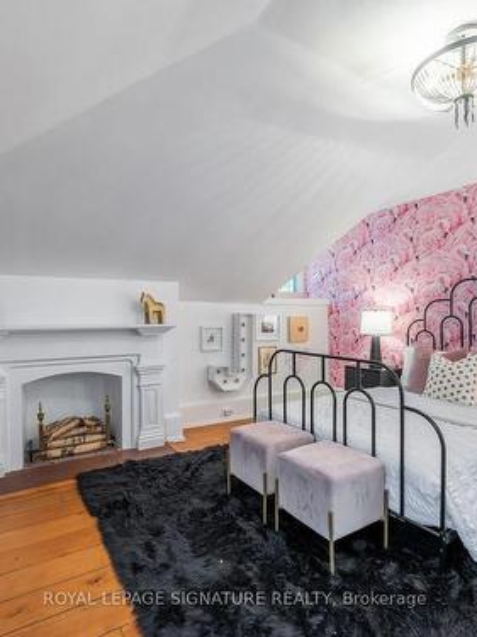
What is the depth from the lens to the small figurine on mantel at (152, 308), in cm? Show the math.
Edge pixels: (146, 292), (146, 324)
True span across the line of sight ≈ 30.5 cm
Apparent span = 324 − 292 = 32 px
Focal length ≈ 380 px
Depth = focal length × true span / apparent span = 380 × 30.5 / 32 = 362.2 cm
